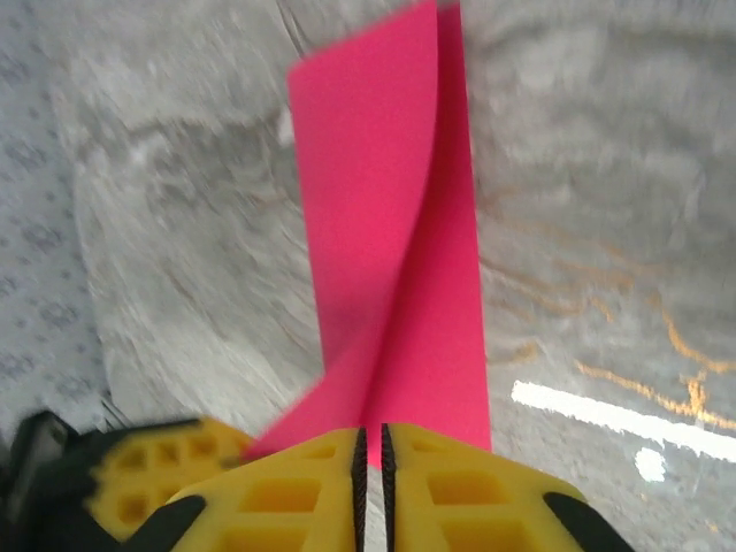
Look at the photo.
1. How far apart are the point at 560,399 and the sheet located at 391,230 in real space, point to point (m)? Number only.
0.087
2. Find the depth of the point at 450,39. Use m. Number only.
0.147
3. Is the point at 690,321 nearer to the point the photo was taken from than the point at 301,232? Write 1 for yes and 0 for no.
1
